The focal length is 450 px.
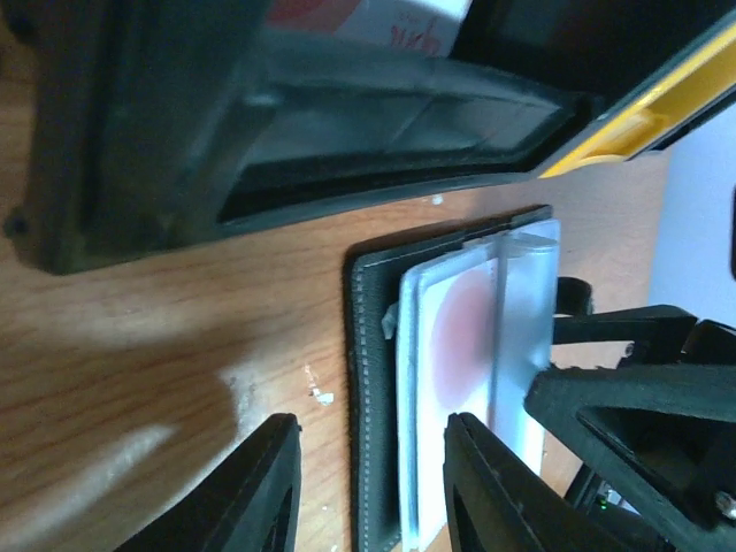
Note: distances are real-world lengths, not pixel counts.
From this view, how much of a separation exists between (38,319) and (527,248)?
6.44 inches

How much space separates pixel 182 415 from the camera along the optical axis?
0.09m

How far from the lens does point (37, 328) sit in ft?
0.21

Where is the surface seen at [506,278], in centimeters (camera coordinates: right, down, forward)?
(5.7, 0.1, 18.1)

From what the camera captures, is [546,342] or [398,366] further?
[546,342]

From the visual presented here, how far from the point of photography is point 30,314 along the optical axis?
0.212 ft

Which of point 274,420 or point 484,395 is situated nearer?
point 274,420

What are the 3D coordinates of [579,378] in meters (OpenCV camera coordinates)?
(0.069, 0.032, 0.143)

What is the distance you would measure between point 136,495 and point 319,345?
0.163 feet

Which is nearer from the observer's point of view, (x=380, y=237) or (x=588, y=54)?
(x=588, y=54)

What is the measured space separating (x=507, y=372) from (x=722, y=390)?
7.1cm

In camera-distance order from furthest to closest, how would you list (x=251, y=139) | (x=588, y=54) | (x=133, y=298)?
(x=588, y=54) > (x=133, y=298) > (x=251, y=139)

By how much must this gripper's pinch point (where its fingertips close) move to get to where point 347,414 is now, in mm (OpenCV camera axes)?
(-6, 4, 32)

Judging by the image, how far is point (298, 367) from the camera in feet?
0.36

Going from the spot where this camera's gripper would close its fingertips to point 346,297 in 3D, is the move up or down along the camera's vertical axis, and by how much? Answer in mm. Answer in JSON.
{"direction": "up", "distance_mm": 30}

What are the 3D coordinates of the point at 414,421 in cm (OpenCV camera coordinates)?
(1.5, 4.4, 13.7)

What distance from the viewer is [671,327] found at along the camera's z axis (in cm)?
18.6

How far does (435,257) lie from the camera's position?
0.479 feet

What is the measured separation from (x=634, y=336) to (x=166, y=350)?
0.19 m

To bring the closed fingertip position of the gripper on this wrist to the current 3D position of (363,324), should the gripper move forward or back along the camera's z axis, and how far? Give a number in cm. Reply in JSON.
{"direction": "forward", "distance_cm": 2.7}

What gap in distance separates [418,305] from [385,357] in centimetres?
1.8

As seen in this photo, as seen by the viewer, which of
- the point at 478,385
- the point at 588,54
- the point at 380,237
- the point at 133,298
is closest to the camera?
the point at 133,298

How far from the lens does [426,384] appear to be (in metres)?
0.14

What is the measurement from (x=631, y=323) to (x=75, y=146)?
0.21m

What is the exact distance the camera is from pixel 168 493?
3.41 inches

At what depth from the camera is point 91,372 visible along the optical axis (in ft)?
0.24

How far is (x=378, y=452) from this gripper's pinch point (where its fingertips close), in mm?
44
